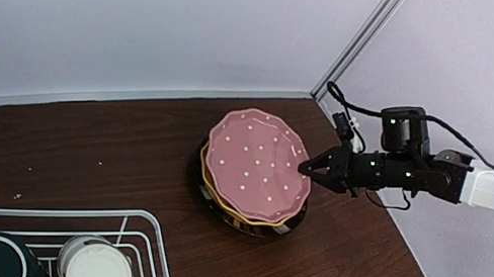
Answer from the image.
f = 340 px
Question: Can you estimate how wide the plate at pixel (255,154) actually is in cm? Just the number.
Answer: 19.5

